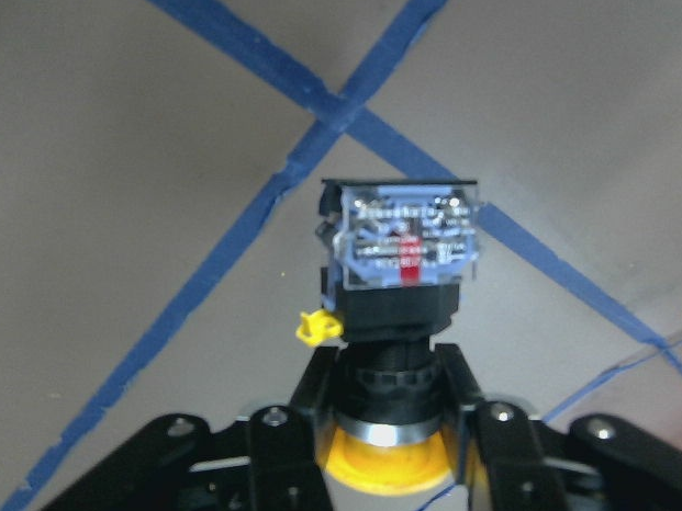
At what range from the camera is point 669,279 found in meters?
0.254

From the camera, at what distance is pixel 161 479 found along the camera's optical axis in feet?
0.306

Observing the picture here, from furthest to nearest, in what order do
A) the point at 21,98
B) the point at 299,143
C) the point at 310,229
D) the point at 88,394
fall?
1. the point at 88,394
2. the point at 310,229
3. the point at 299,143
4. the point at 21,98

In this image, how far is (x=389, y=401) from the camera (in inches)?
4.91

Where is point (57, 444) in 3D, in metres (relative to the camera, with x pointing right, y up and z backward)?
(-0.115, -0.077, -0.209)

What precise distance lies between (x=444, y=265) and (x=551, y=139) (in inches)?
3.53

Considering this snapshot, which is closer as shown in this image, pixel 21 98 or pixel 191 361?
pixel 21 98

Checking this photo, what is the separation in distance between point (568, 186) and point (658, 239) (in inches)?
2.75

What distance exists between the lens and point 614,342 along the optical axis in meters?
0.277

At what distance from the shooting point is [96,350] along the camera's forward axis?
18.4 centimetres

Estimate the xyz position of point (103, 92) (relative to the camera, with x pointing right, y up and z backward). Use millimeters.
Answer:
(-61, 42, -132)

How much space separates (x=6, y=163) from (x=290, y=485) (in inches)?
4.52

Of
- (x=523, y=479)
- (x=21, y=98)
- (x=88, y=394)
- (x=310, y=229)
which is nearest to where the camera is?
(x=523, y=479)

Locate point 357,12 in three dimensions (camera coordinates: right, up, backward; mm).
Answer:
(4, 65, -136)

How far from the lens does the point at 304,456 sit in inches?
3.71

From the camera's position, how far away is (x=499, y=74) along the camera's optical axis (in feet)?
0.520

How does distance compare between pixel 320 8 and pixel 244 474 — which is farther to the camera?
pixel 320 8

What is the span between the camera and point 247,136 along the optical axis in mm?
150

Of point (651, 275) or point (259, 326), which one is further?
point (651, 275)

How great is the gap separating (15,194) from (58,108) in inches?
1.16

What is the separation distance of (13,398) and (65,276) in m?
0.062

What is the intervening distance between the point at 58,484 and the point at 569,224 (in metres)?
0.245

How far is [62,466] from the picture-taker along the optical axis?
219 mm
